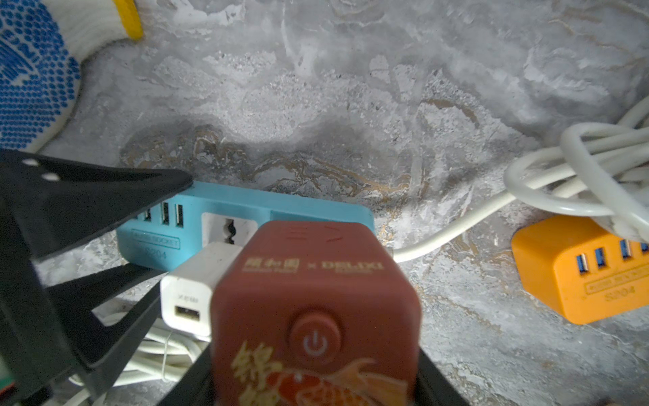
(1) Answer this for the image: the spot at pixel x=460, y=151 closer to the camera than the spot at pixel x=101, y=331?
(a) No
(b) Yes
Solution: a
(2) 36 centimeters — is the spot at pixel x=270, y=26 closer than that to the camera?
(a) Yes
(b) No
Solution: a
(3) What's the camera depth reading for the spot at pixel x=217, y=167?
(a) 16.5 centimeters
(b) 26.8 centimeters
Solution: a
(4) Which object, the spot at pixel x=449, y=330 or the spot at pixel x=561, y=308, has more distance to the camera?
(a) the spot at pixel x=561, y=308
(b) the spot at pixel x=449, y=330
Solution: b
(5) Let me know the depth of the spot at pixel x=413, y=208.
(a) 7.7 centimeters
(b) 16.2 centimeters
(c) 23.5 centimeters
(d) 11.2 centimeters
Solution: b
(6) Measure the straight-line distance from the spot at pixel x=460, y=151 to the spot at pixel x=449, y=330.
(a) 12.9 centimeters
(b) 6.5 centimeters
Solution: a
